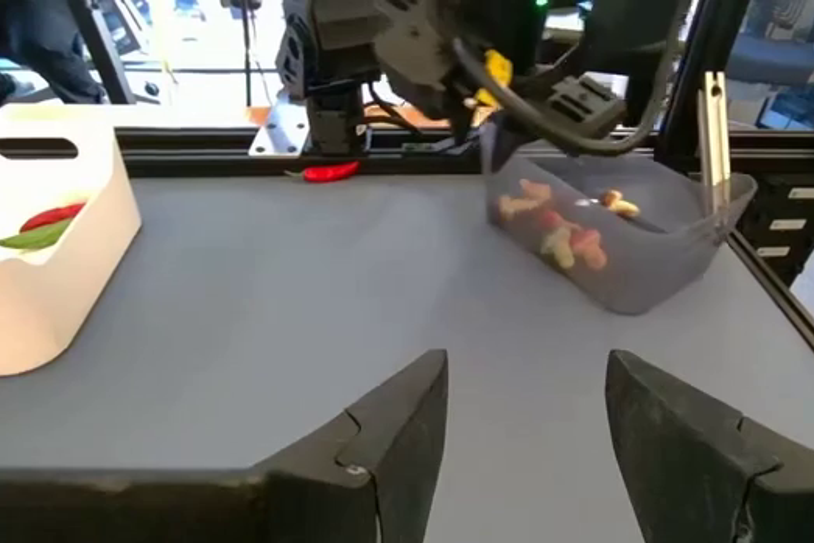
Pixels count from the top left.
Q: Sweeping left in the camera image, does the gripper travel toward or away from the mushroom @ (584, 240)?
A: away from
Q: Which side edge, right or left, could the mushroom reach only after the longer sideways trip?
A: left
